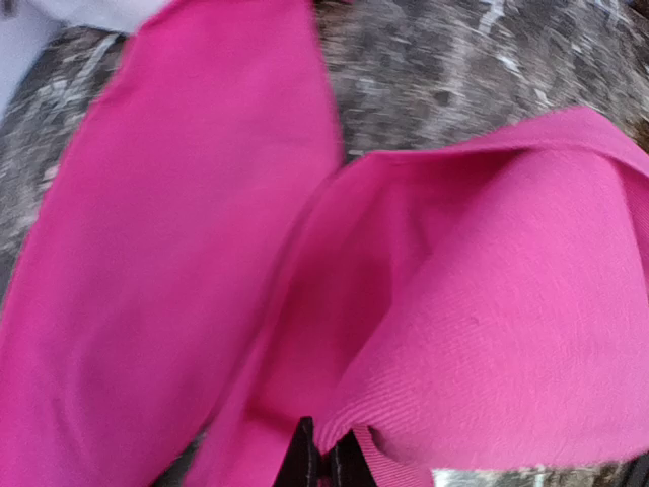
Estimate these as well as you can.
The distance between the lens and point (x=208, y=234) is 7.7 inches.
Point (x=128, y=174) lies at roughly 8.5 inches from the camera.
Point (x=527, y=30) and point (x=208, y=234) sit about 12.5 inches from each other.
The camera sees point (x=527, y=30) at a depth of 9.1 inches.
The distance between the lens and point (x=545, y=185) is 4.7 inches.
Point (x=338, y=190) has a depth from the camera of 7.6 inches.
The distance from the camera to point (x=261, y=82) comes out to 8.8 inches.
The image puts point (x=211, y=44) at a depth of 8.9 inches.
